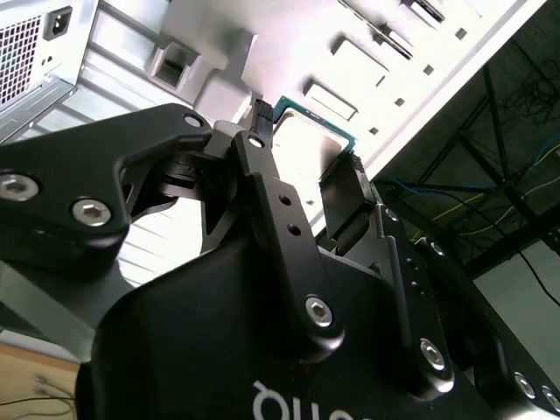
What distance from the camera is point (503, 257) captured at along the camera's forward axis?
1237mm

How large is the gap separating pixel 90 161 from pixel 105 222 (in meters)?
0.018

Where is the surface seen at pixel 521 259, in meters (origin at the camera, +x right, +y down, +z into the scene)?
(0.865, 0.181, 1.221)

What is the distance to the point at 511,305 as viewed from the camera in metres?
1.219

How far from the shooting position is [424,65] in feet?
1.115

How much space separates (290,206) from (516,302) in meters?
1.433

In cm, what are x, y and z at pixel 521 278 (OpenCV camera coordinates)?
(86.0, 24.7, 121.0)

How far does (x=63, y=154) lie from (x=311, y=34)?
29.5 centimetres

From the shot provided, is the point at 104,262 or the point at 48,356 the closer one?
the point at 104,262

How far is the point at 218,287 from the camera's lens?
0.070 meters

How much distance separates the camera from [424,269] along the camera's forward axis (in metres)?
0.102

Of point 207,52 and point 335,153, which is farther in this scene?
point 207,52

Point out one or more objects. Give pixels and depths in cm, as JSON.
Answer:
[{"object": "cpu", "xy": [311, 144], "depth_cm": 15.0}]

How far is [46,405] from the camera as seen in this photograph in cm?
106.7

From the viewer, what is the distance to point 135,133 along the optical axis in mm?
90

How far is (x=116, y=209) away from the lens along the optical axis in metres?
0.068

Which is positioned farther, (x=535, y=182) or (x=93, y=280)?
(x=535, y=182)

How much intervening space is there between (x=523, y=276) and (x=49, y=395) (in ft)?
5.270
